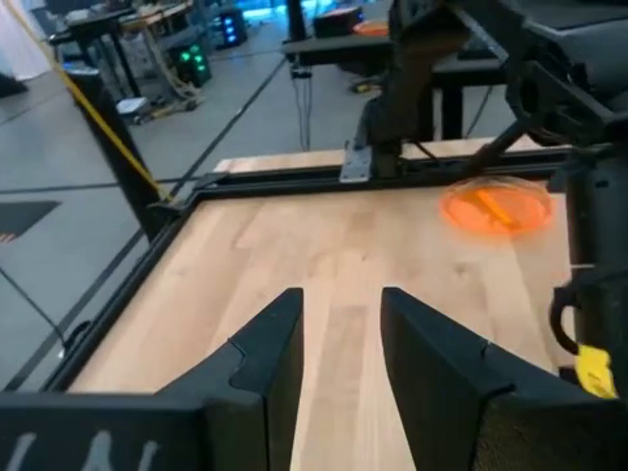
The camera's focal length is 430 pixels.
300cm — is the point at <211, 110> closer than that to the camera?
No.
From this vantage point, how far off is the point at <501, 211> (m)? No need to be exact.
Approx. 0.65m.
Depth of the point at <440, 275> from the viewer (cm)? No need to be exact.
Approx. 56cm.
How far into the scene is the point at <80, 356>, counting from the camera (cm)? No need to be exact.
Approx. 53cm.
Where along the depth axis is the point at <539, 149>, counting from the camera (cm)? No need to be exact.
Approx. 76cm.
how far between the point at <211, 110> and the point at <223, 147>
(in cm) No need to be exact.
Approx. 103cm.
